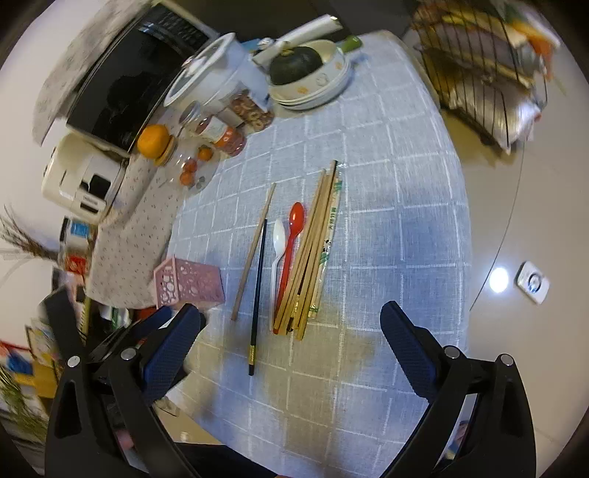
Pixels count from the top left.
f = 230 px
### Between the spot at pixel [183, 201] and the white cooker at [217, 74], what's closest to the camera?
white cooker at [217, 74]

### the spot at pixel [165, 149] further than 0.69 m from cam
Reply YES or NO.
NO

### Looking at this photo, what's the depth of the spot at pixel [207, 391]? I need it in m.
0.351

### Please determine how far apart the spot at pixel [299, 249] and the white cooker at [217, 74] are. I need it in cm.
38.1

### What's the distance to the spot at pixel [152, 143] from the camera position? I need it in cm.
38.0

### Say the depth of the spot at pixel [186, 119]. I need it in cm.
35.1

